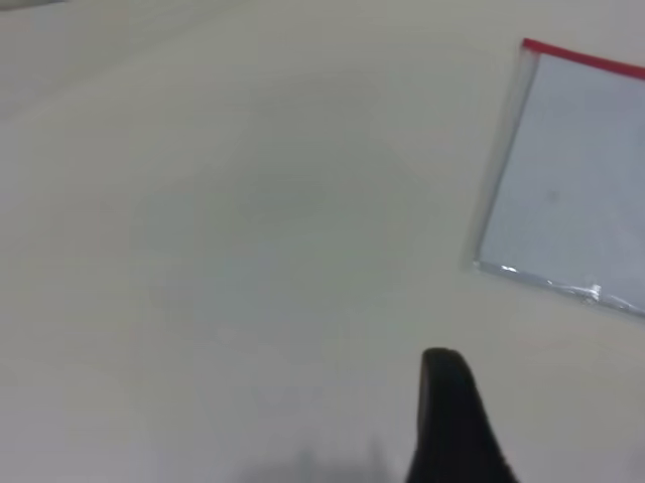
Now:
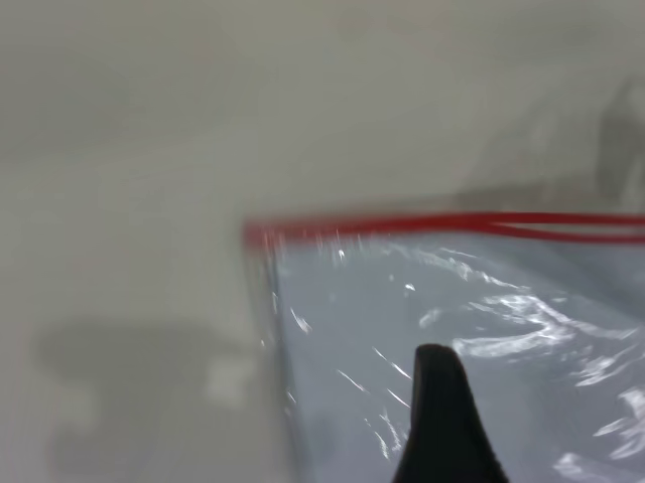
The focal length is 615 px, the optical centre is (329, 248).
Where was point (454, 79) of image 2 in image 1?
[625, 89]
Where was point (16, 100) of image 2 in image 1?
[303, 101]
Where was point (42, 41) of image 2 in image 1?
[322, 66]
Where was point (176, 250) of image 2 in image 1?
[395, 200]
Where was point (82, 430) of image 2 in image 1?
[323, 309]
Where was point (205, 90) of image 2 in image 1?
[425, 96]
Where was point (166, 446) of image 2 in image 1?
[378, 329]
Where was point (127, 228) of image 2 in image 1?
[364, 184]
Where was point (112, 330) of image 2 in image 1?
[348, 248]
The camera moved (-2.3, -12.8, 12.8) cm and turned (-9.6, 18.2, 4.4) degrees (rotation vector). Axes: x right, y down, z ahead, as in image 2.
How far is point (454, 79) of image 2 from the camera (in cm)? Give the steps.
In image 1: (625, 89)
Lens distortion: small
With the camera's turn undone = (625, 89) rotated by (9.6, -18.2, -4.4) degrees = (404, -22)
Parallax in y = -22 - 79 = -101 px
Pixels from centre = -22 - 248 = -270 px
Depth = (focal length * move down - pixels from centre * move ahead) / parallax = (615 * (-12.8) - (-270) * 12.8) / (-101) = (-7872 - (-3456)) / (-101) = -4416 / (-101) = 43.7 cm
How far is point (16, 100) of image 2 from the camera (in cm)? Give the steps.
In image 1: (303, 101)
Lens distortion: small
With the camera's turn undone = (303, 101) rotated by (9.6, -18.2, -4.4) degrees = (72, -19)
Parallax in y = -19 - 100 = -119 px
Pixels from centre = -19 - 248 = -267 px
Depth = (focal length * move down - pixels from centre * move ahead) / parallax = (615 * (-12.8) - (-267) * 12.8) / (-119) = (-7872 - (-3417.6)) / (-119) = -4454.4 / (-119) = 37.4 cm
